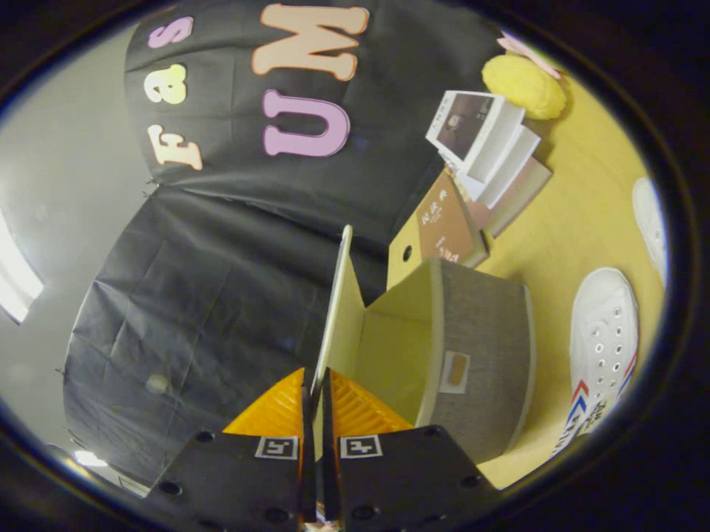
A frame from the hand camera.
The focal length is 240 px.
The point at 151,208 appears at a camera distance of 99.0 cm.
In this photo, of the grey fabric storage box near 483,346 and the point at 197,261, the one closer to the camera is the grey fabric storage box near 483,346.
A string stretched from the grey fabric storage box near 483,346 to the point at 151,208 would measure 156.7 cm.
